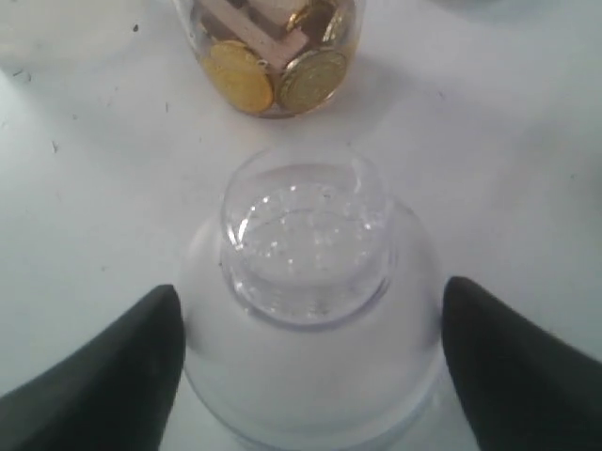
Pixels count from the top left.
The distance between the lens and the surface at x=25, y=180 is 20.2 cm.
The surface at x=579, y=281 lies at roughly 17.0 cm from the camera.
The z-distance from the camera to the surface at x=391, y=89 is 22.8 cm.
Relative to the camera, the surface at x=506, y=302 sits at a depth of 16.6 cm.
